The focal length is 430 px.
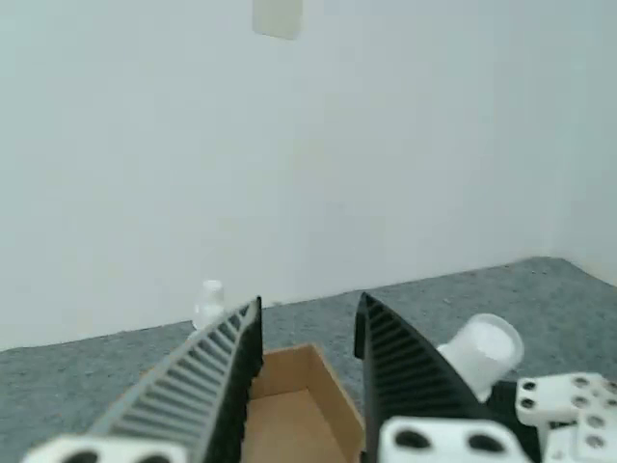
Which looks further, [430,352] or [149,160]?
[149,160]

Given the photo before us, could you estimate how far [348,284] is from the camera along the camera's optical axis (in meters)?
0.636

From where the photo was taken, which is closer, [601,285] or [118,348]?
[118,348]

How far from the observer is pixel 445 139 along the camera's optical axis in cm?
60.5

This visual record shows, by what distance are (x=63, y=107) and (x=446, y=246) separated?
0.542m

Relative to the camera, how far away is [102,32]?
41.5 cm

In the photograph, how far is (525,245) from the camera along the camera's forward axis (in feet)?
2.446

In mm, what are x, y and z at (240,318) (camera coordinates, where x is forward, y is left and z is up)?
(116, 18, -22)

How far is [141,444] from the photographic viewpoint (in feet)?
0.239

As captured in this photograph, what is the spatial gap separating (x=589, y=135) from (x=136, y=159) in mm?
627

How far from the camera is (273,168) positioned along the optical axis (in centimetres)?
53.3

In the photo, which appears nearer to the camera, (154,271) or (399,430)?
(399,430)

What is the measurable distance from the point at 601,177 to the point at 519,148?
0.123m

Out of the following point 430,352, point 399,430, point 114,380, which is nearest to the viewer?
point 399,430

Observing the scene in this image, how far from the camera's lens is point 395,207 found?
62.1 cm

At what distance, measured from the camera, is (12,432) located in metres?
0.353

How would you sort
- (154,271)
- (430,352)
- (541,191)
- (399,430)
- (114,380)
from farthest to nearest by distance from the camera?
(541,191) → (154,271) → (114,380) → (430,352) → (399,430)

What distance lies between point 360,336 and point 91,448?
2.69 inches

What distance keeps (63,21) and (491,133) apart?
0.541 m

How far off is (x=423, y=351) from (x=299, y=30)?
17.93 inches

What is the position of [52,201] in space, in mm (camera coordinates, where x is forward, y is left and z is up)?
(457, 265, 35)

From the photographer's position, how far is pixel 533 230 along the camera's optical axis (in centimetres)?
73.8

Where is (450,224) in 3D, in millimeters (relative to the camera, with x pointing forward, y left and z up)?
(668, -221, 16)
